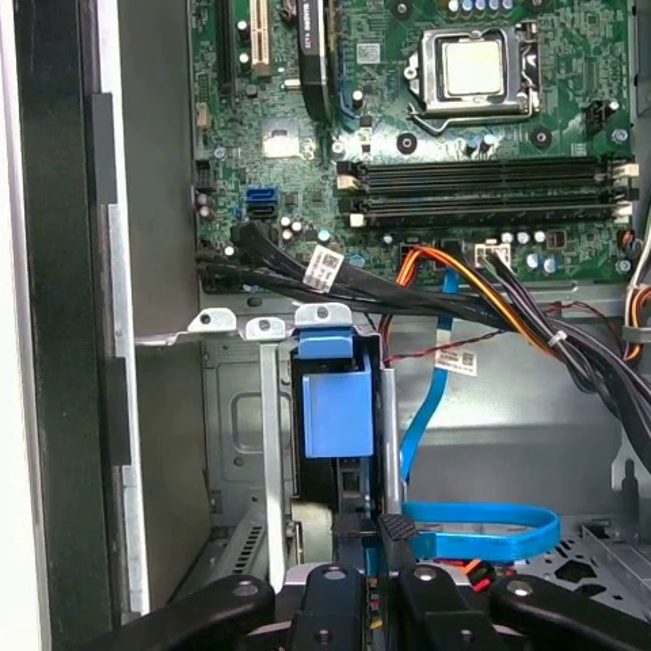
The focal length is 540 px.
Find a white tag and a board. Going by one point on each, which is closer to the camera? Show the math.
White tag: pixel (457, 360), depth ≈ 26.4 cm
Board: pixel (585, 33), depth ≈ 29.8 cm
Depths: 26.4 < 29.8
Closer to the camera: white tag
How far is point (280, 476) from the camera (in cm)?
17.1
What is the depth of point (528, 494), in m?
0.33
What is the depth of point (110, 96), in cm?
15.5
